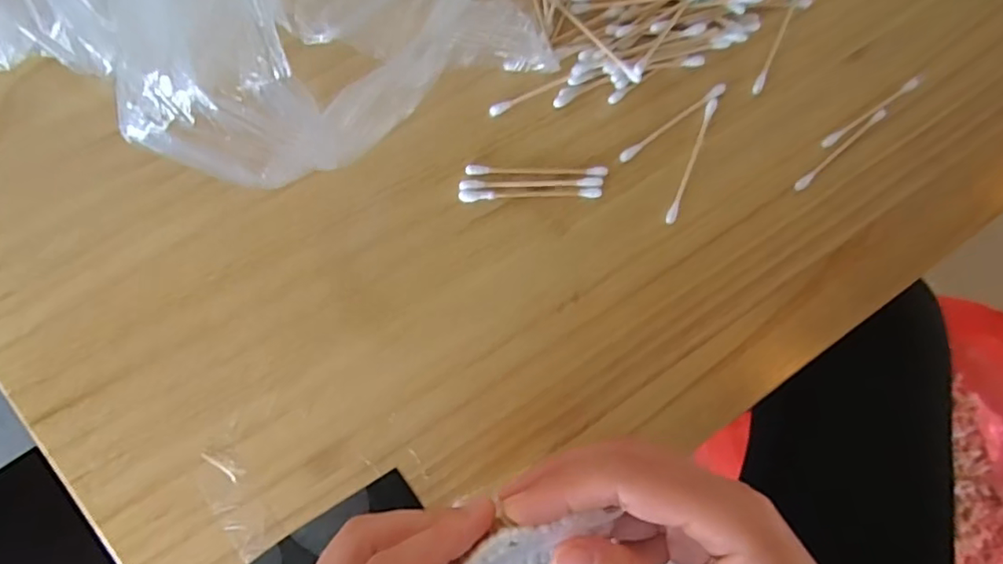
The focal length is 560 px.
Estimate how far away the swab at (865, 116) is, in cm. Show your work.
Edge pixels: (821, 146), (921, 78)
Physical size ≈ 6.8 cm
Size in pixels = √((921 − 821)² + (146 − 78)²) = 121 px
Distance = focal length × physical size ÷ size in pixels = 560 × 6.8 ÷ 121 = 31.5 cm
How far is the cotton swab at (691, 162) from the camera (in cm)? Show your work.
Edge pixels: (714, 97), (668, 225)
Physical size ≈ 7.2 cm
Size in pixels = √((714 − 668)² + (225 − 97)²) = 136 px
Distance = focal length × physical size ÷ size in pixels = 560 × 7.2 ÷ 136 = 29.6 cm
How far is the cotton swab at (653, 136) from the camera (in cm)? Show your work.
Edge pixels: (618, 161), (725, 86)
Physical size ≈ 6.9 cm
Size in pixels = √((725 − 618)² + (161 − 86)²) = 131 px
Distance = focal length × physical size ÷ size in pixels = 560 × 6.9 ÷ 131 = 29.5 cm
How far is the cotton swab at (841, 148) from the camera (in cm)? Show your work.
Edge pixels: (794, 190), (886, 110)
Physical size ≈ 6.8 cm
Size in pixels = √((886 − 794)² + (190 − 110)²) = 122 px
Distance = focal length × physical size ÷ size in pixels = 560 × 6.8 ÷ 122 = 31.2 cm
